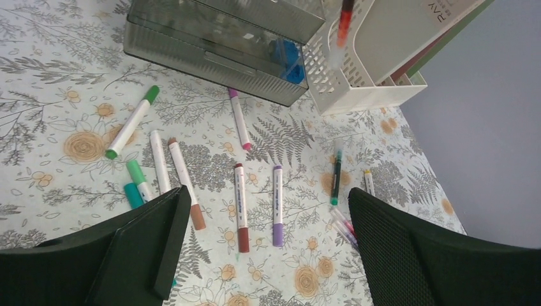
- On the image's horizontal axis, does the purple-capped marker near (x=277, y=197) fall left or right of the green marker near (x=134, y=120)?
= right
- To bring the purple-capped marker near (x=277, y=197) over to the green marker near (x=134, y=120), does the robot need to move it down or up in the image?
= up
